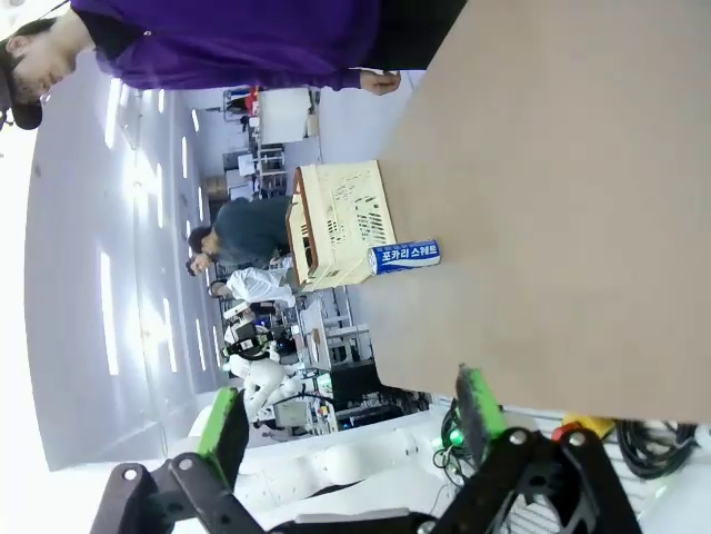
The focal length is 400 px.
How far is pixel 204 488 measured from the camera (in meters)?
0.094

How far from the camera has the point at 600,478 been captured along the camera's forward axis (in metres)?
0.083
